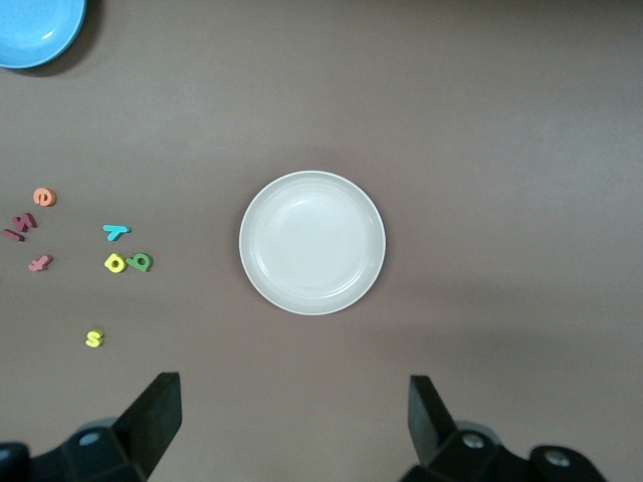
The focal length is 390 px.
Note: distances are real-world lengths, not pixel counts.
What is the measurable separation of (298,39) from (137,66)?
224mm

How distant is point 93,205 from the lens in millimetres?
555

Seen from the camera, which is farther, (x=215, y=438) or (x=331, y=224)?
(x=215, y=438)

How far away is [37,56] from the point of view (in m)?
0.517

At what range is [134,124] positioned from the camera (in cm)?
53.7

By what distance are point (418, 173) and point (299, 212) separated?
172 mm

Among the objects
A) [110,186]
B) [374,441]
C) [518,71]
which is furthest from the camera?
[374,441]

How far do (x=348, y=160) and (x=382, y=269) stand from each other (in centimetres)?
16.1

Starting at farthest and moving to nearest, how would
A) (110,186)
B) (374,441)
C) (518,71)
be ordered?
(374,441) > (110,186) > (518,71)

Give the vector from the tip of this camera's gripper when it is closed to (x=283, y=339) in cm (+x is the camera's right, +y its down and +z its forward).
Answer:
(-4.8, 8.4, 41.0)

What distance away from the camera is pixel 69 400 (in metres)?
0.600

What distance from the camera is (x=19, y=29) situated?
52.3 cm

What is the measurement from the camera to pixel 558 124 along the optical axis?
52.0 centimetres

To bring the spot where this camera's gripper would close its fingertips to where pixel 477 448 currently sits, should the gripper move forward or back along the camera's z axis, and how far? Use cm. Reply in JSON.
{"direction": "back", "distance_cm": 6.3}

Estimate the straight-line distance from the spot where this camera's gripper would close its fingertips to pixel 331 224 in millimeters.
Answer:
387

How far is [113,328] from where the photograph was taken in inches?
22.88

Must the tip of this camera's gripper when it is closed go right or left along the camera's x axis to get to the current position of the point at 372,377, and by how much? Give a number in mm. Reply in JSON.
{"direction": "right", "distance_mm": 82}

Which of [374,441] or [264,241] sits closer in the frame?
[264,241]

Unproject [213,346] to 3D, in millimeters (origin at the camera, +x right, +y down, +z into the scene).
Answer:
(-165, 156, 579)

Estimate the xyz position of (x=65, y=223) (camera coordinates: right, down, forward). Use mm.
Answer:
(-375, -28, 560)

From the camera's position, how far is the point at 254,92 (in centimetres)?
52.6

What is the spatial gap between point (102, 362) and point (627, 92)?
2.746 feet

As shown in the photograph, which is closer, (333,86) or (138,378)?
(333,86)

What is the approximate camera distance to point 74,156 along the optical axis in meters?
0.546

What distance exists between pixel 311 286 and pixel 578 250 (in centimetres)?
37.8

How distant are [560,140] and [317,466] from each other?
1.942 feet

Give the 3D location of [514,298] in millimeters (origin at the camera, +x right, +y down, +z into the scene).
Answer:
(273, 80, 553)
